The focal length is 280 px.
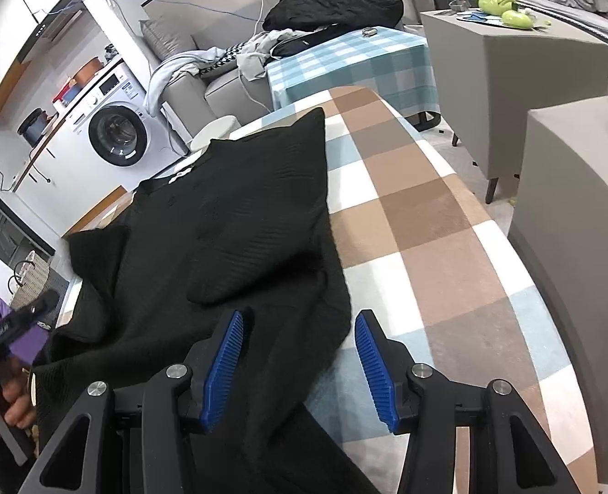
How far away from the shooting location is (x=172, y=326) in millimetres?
250

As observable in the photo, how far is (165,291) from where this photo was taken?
0.29 m

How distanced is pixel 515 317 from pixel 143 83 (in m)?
2.29

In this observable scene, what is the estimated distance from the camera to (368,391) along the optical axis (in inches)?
6.54

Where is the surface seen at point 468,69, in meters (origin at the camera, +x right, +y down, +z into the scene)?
(0.402, -0.423, 0.482)

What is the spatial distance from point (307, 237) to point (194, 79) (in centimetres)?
174.5

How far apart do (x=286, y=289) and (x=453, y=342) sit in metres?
0.14

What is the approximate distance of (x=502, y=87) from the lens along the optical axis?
0.42 m

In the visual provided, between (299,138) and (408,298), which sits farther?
(299,138)

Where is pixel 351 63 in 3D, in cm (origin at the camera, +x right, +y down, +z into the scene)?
(18.2, -67.6, 85.6)

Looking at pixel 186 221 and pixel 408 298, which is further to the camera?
pixel 186 221

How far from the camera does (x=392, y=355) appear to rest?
0.09 metres

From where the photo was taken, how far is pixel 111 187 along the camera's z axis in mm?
2120

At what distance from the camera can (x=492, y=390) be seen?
63 mm

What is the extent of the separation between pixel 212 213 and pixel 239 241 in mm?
86

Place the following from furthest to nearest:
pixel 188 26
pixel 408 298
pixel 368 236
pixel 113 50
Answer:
1. pixel 188 26
2. pixel 113 50
3. pixel 368 236
4. pixel 408 298

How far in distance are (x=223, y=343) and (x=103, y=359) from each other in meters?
0.26

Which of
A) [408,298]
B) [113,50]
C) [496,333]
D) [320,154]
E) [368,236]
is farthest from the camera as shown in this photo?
[113,50]

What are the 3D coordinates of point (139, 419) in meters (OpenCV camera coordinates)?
(-0.047, 0.051, 0.059)

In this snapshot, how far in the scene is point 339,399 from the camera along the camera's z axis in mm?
170

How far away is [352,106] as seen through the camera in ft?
1.32

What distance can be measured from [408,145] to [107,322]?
0.44m

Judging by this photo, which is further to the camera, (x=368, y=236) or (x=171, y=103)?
(x=171, y=103)
